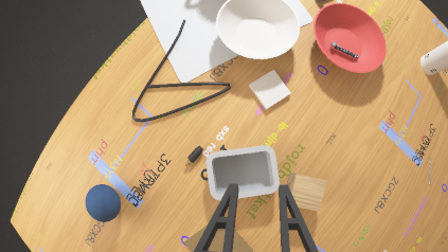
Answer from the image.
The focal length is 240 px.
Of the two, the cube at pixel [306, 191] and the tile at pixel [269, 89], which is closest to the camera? cube
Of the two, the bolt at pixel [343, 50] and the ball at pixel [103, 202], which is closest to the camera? ball
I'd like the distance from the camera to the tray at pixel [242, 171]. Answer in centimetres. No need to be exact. 35
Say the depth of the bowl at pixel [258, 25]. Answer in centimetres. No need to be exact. 39
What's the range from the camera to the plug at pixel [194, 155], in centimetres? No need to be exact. 35
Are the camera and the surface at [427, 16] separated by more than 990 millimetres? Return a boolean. false
